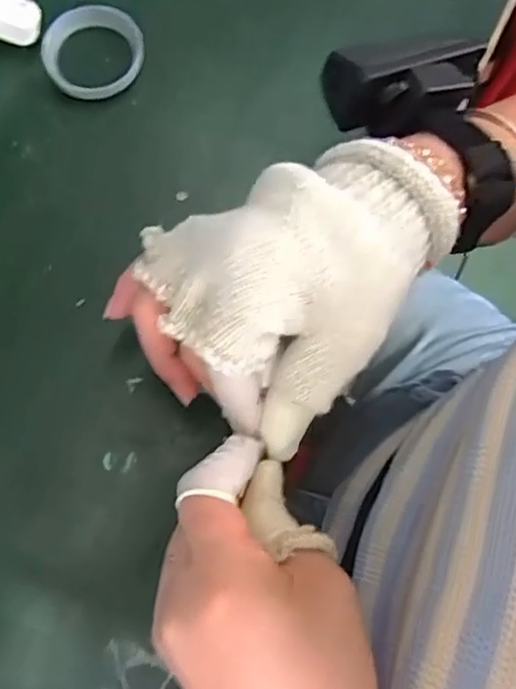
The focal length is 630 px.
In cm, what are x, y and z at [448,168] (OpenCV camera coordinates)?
(7.5, -7.1, 27.4)

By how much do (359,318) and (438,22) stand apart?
310mm

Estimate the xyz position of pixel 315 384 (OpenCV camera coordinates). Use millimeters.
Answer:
(22, 17, 260)

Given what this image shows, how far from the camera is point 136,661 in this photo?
0.298 metres

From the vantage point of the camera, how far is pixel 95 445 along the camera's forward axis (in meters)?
0.333

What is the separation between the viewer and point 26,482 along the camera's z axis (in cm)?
31.9

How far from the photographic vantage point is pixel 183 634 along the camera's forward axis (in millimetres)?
210

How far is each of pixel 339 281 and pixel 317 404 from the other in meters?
0.052

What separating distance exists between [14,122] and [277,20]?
0.688 ft

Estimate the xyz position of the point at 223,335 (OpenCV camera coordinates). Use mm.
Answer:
(-14, -3, 247)

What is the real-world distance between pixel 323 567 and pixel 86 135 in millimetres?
286

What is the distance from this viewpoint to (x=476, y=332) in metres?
0.530

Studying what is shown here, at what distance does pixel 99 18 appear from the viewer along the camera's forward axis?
39.6 centimetres

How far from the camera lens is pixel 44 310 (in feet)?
1.139

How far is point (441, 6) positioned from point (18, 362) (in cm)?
37.3

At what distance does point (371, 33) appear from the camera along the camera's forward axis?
1.564 feet

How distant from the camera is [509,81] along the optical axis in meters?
0.976
